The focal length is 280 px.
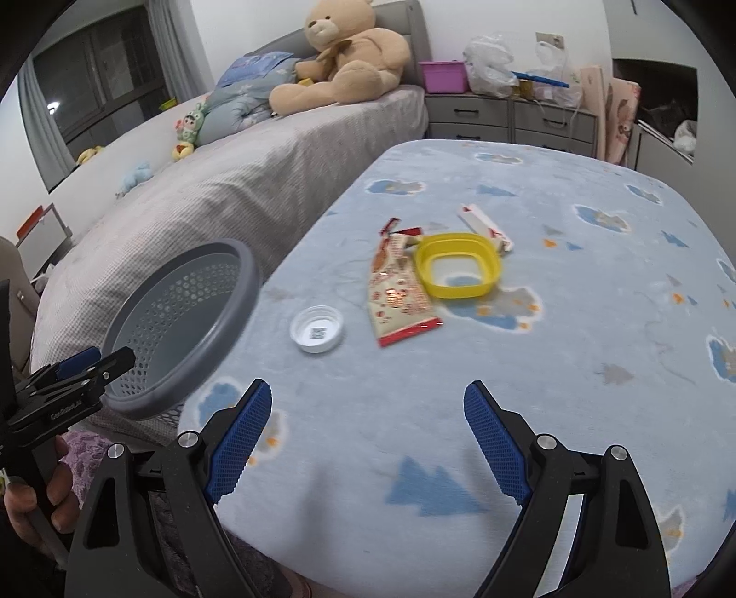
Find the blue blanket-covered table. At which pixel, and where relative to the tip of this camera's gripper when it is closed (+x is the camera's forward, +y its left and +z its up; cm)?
(575,368), offset (2.6, -14.4, -0.6)

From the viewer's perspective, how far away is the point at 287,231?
0.640m

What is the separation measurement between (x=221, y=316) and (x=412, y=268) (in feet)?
0.563

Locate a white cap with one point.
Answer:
(318, 329)

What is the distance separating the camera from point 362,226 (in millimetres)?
320

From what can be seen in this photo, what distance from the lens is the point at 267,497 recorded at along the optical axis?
0.139 metres

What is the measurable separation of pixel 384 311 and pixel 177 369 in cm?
18.2

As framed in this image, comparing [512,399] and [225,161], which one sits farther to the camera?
[225,161]

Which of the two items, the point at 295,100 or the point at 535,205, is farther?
the point at 295,100

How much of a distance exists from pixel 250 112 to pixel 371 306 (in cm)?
162.0

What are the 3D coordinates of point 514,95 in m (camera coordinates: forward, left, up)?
(0.994, -0.744, 1.089)

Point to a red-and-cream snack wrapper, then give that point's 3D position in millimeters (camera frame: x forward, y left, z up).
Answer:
(398, 295), at (211, -22, 10)

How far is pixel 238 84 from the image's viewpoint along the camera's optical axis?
1.145 metres

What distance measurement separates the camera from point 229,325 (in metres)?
0.229

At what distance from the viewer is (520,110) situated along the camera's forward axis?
0.993m

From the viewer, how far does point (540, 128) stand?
39.73 inches

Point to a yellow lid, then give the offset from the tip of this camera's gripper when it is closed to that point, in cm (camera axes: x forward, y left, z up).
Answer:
[458, 265], offset (11.7, -8.0, 7.6)

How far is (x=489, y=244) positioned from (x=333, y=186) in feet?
2.068

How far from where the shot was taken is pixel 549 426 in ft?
0.449

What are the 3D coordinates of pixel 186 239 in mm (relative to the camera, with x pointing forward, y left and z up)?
(422, 327, 124)

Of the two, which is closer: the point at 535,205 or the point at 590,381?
the point at 590,381
